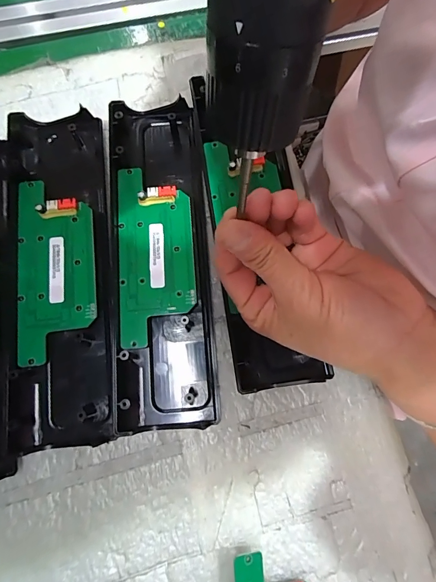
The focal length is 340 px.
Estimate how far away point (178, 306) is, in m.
0.243
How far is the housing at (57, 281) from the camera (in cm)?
25.1
